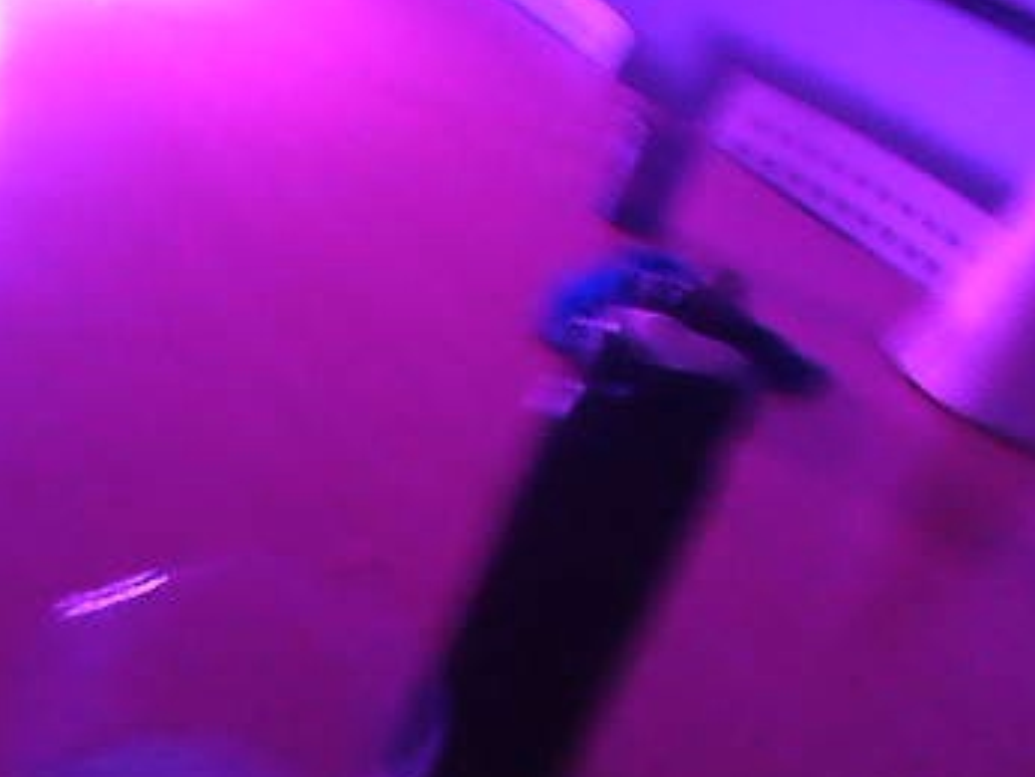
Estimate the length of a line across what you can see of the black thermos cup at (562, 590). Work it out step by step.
Actual size ≈ 5.5 cm
Edges: (492, 555), (636, 627)
Apparent size = sqrt((636 - 492)^2 + (627 - 555)^2) = 161 px
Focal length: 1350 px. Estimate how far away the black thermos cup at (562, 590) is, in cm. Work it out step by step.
Distance from the camera = focal length * actual size / apparent size = 1350 * 5.5 / 161 = 46.1 cm
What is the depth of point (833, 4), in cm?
217.1
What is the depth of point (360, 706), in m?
0.549
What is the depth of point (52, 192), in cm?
88.0
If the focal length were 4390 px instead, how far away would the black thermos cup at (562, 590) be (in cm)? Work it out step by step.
Distance from the camera = focal length * actual size / apparent size = 4390 * 5.5 / 161 = 150.0 cm
